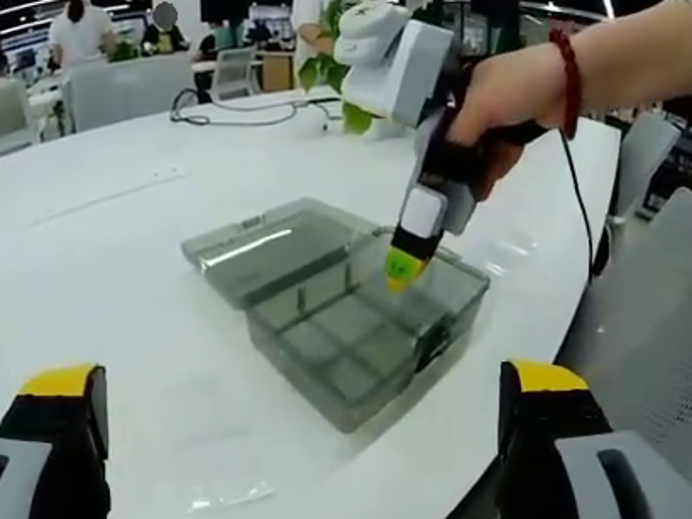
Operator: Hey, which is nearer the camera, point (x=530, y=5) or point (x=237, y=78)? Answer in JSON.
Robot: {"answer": "point (x=237, y=78)"}
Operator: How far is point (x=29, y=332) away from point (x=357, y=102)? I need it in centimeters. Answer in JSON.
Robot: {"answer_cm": 34}
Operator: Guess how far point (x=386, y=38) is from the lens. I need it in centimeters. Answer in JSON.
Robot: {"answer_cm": 18}
